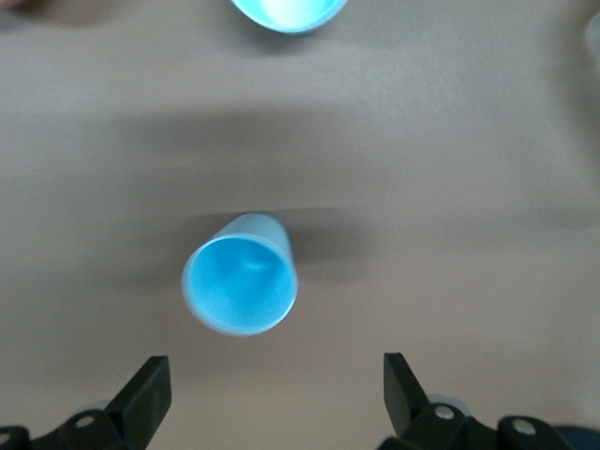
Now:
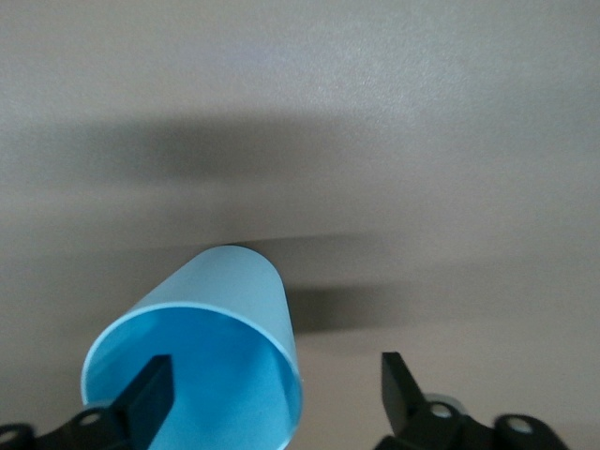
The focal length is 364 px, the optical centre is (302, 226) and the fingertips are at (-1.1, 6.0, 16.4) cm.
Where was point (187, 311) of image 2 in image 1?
[239, 242]
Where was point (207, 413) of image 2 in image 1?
[244, 303]
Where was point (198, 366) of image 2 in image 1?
[240, 280]
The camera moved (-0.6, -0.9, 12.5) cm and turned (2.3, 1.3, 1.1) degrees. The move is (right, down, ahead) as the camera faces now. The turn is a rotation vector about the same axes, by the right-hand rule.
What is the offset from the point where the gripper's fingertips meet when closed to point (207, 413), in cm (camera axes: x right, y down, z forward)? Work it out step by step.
Same point in image 1: (244, 303)
Lens distortion: small
Corrected for the turn = (244, 303) rotated by (-2.3, -1.3, -1.1) degrees = (237, 320)
Parallax in y = 320 - 413 = -93 px
Pixels from centre = 320 - 226 = 94 px
Depth = (focal length * move down - pixels from centre * move ahead) / parallax = (364 * (-0.9) - 94 * 12.5) / (-93) = (-327.6 - 1175) / (-93) = -1502.6 / (-93) = 16.2 cm
Right of the camera = (x - centre x) * depth / focal length = (207 - 302) * 16.2 / 364 = -4.2 cm
Down from the camera = (y - centre y) * depth / focal length = (413 - 226) * 16.2 / 364 = 8.3 cm
From the fingertips = (right, down, depth) - fingertips = (-4.2, 8.3, 16.2) - (-1.1, 6.0, 16.4) = (-3.1, 2.3, -0.2) cm
If I closed now, would that point be between the fingertips? no
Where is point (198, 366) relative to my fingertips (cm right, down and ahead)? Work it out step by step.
Same point in image 1: (240, 280)
Lens distortion: small
Corrected for the turn = (240, 280) rotated by (-2.3, -1.3, -1.1) degrees = (232, 297)
Parallax in y = 297 - 366 = -69 px
Pixels from centre = 297 - 226 = 71 px
Depth = (focal length * move down - pixels from centre * move ahead) / parallax = (364 * (-0.9) - 71 * 12.5) / (-69) = (-327.6 - 887.5) / (-69) = -1215.1 / (-69) = 17.6 cm
Right of the camera = (x - centre x) * depth / focal length = (198 - 302) * 17.6 / 364 = -5.0 cm
Down from the camera = (y - centre y) * depth / focal length = (366 - 226) * 17.6 / 364 = 6.8 cm
From the fingertips = (right, down, depth) - fingertips = (-5.0, 6.8, 17.6) - (-1.1, 6.0, 16.4) = (-3.9, 0.8, 1.2) cm
If I closed now, would that point be between the fingertips? maybe
